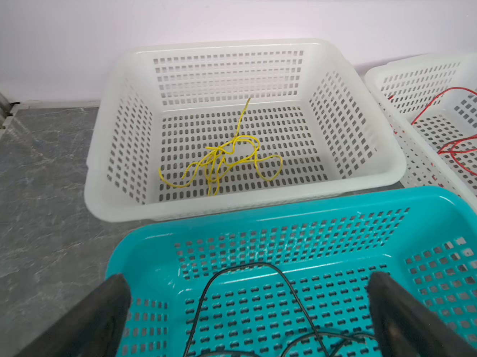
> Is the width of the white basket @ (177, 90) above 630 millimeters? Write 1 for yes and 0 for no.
0
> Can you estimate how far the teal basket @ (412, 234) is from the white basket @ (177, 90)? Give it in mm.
It comes to 389 millimeters.
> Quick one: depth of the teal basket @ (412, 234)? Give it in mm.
Approximately 284 millimeters.
